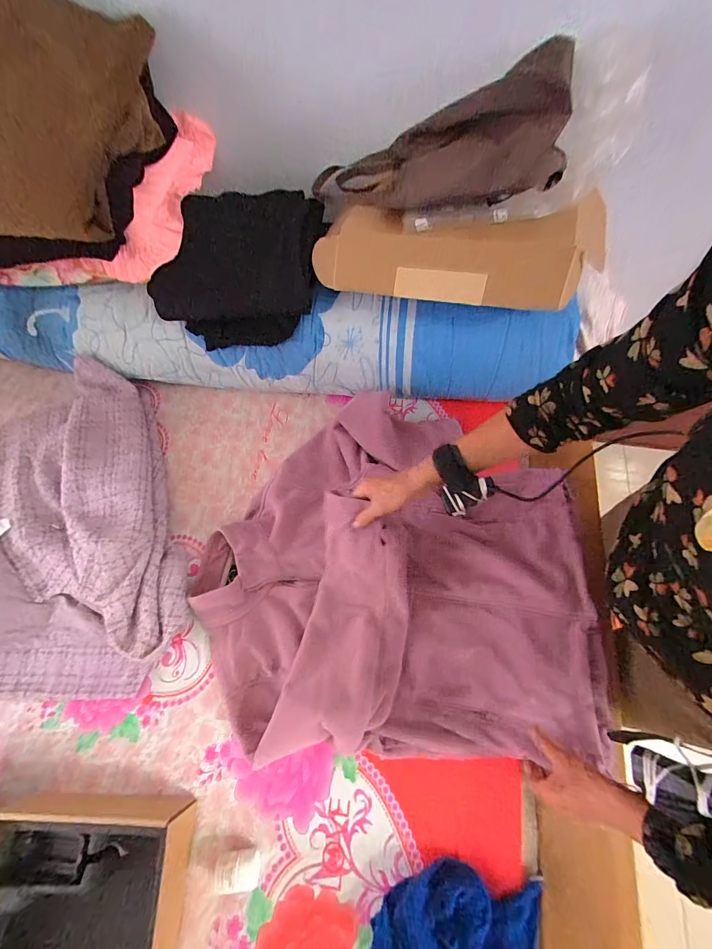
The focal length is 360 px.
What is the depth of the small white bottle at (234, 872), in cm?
50.2
